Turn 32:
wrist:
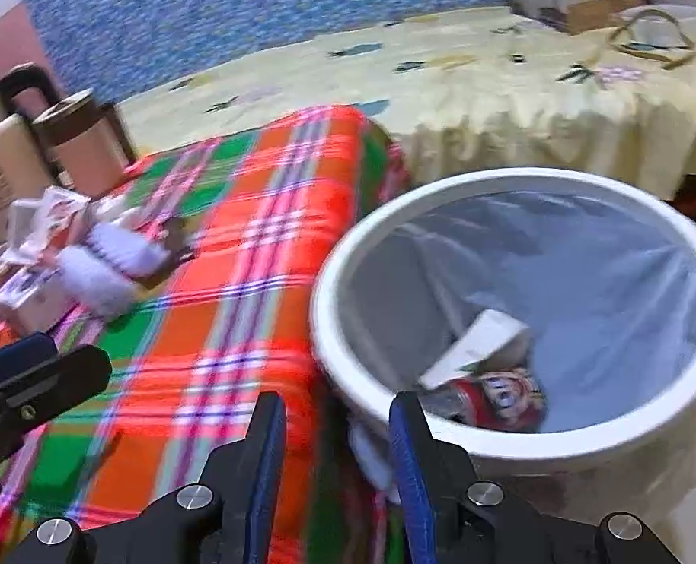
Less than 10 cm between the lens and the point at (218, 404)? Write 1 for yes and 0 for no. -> 0
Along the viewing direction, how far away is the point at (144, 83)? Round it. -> Depth: 148 cm.
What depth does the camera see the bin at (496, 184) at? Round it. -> Approximately 34 cm.
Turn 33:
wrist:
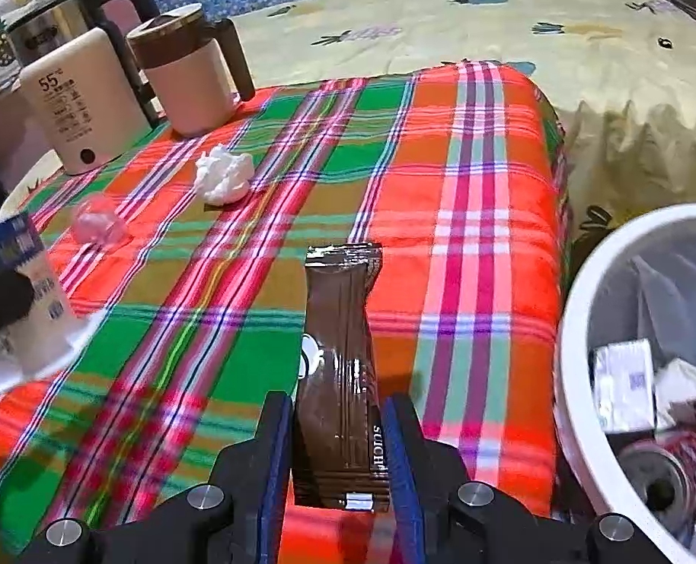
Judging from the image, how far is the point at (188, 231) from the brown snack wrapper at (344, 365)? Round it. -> roughly 24 cm
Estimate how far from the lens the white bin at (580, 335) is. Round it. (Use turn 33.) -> Its depth is about 19 cm.
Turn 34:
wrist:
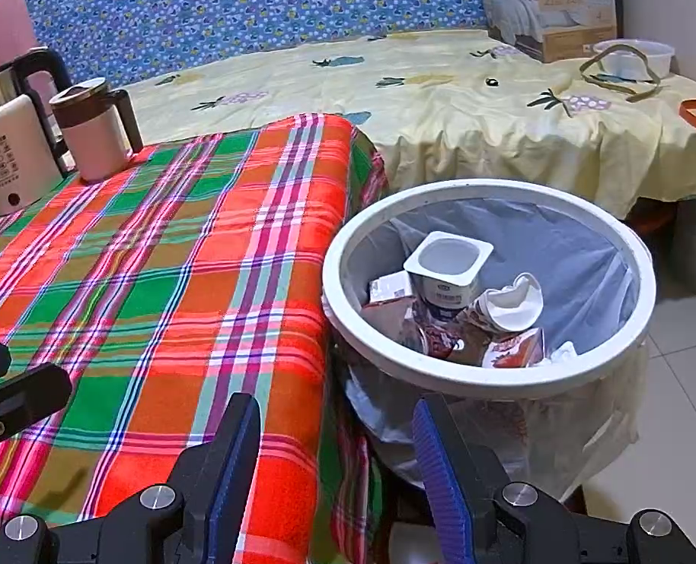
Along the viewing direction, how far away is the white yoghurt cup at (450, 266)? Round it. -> It's roughly 39 cm from the lens.
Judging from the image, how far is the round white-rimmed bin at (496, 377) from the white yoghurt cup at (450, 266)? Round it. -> About 17 cm.
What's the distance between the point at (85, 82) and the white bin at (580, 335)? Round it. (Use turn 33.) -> About 54 cm.
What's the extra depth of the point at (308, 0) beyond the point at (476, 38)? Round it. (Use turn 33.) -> 50 cm, approximately.
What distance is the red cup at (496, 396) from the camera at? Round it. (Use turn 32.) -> 31 cm or so.
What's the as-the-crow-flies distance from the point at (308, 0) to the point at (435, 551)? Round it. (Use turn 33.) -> That's roughly 153 cm.
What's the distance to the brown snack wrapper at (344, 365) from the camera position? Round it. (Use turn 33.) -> Depth: 13 cm.
